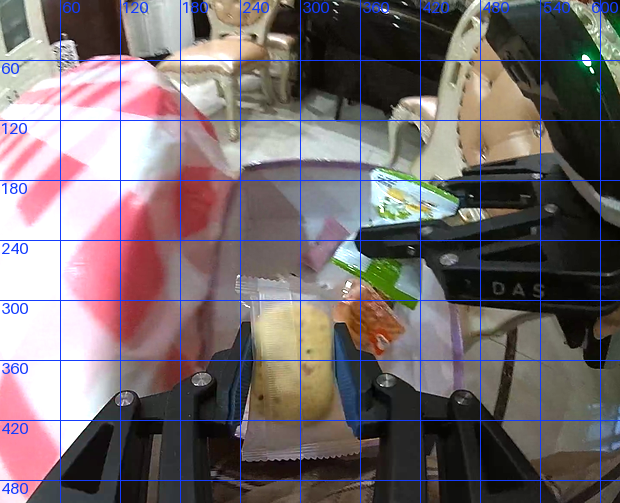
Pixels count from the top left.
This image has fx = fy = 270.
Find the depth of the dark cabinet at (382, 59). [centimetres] 122.5 cm
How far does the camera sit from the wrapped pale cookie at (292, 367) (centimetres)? 8.9 cm
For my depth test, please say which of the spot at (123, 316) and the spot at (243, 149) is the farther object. The spot at (243, 149)
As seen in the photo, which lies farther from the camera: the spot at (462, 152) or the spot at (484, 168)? The spot at (462, 152)
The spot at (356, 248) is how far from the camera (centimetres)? 14.0 cm
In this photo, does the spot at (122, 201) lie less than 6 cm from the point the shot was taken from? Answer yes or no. No
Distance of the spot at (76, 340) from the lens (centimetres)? 6.6 cm
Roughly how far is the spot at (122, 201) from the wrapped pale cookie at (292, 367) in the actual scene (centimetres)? 10.9 cm
